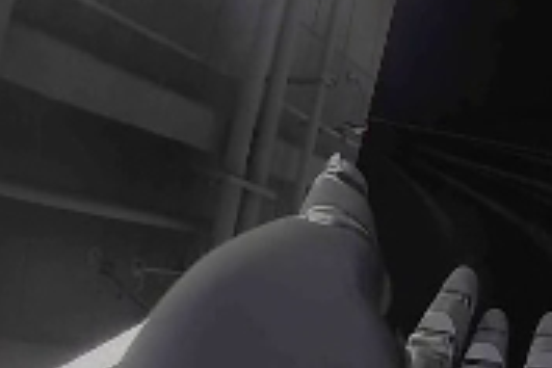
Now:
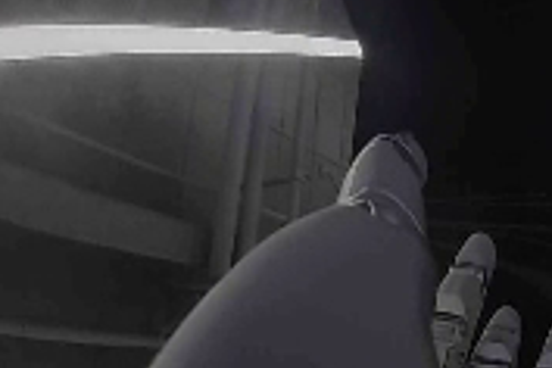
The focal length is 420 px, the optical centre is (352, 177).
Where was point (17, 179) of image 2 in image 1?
[39, 47]
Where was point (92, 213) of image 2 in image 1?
[112, 88]
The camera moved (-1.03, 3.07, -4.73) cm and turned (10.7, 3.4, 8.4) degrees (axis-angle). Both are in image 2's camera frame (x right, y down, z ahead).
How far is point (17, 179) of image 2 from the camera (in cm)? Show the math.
In image 1: (39, 47)
Lens distortion: too large to triangulate
Depth ≈ 157.6 cm
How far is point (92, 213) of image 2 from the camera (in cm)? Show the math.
In image 1: (112, 88)
Lens distortion: too large to triangulate
Depth ≈ 184.8 cm
